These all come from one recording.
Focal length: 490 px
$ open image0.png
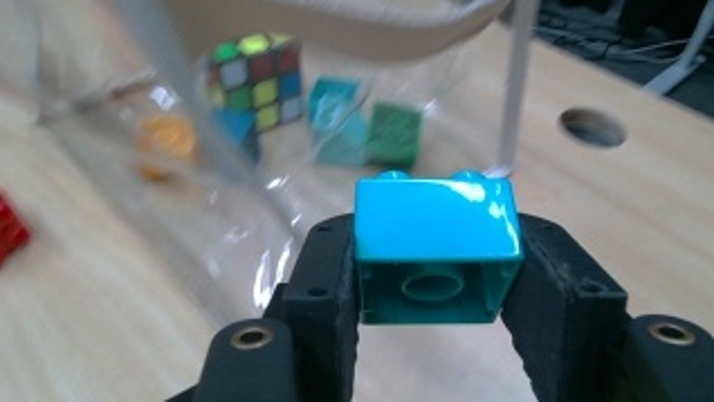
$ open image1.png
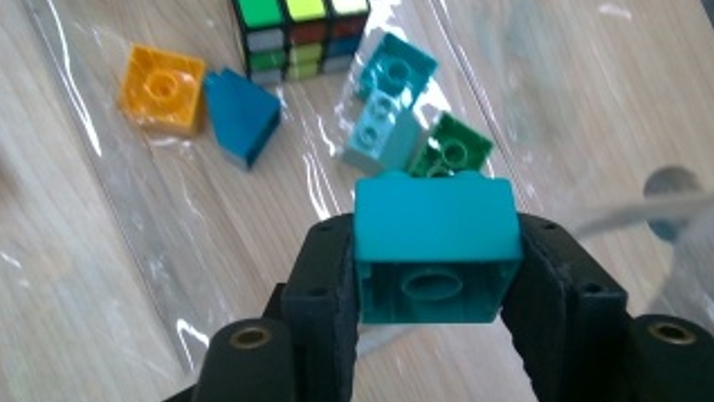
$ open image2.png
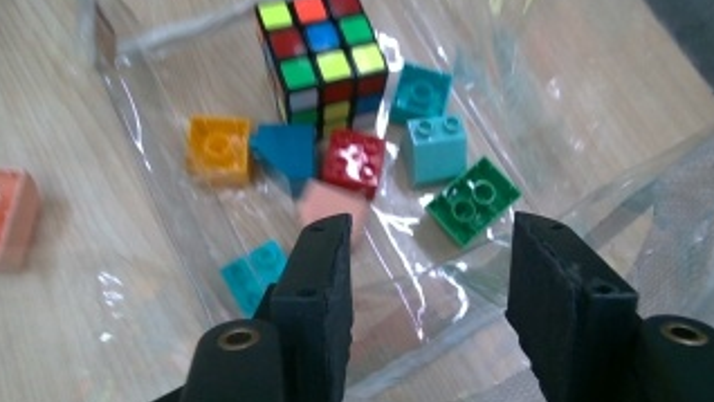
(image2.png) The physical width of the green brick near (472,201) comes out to 3.0 cm.
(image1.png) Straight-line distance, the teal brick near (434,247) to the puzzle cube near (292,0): 15.4 cm.
